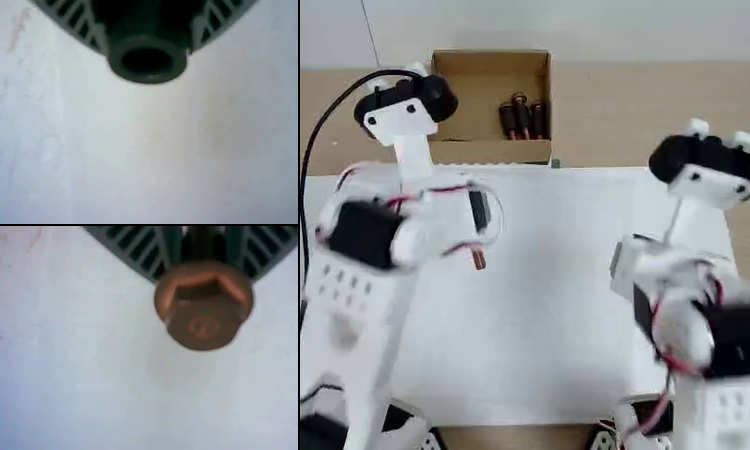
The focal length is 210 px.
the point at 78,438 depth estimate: 274 mm
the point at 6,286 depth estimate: 256 mm
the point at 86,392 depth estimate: 277 mm
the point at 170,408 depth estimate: 300 mm
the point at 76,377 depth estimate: 274 mm
